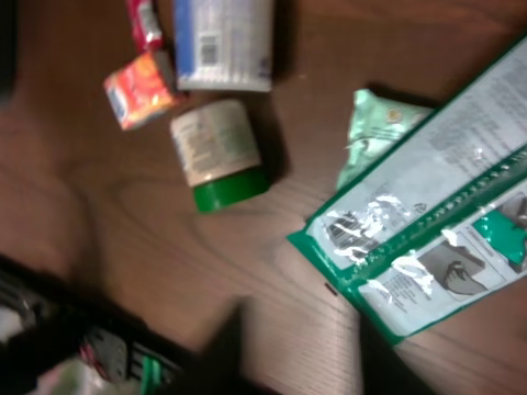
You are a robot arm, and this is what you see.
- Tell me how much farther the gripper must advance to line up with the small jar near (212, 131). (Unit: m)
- Around 0.206 m to go.
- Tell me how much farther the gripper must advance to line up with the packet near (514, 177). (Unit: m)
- Around 0.145 m to go.
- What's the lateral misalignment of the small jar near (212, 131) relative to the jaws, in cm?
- Estimate: 6.7 cm left.
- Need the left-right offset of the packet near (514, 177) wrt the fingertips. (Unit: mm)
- Close to 143 mm right.
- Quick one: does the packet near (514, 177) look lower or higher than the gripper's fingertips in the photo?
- In the photo, the packet near (514, 177) appears higher than the gripper's fingertips.
